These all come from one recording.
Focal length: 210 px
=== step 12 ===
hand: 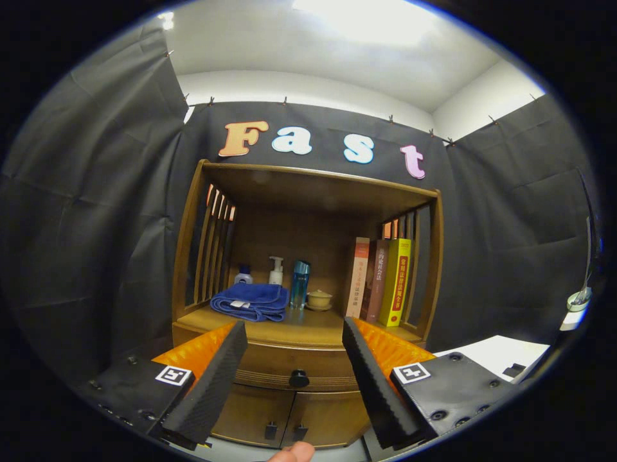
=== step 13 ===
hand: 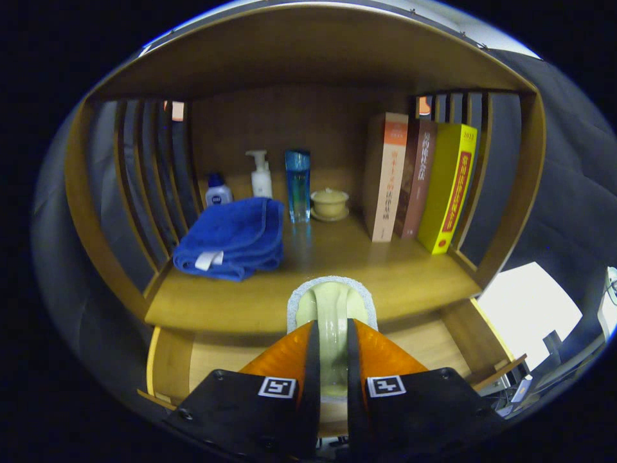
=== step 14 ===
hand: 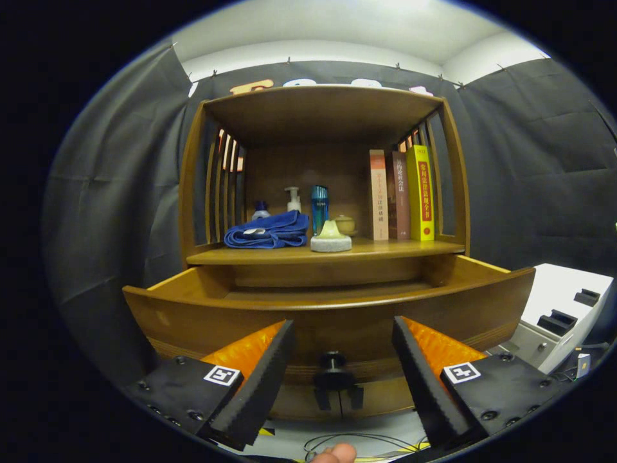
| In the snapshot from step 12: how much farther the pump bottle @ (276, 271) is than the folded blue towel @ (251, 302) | 21.6 cm |
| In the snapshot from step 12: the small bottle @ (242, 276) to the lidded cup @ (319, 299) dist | 28.1 cm |
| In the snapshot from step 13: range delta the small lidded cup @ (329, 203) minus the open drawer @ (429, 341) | 16.4 cm |
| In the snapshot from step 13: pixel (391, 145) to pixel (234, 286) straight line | 36.8 cm |
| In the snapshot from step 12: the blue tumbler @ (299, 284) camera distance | 69.0 cm |
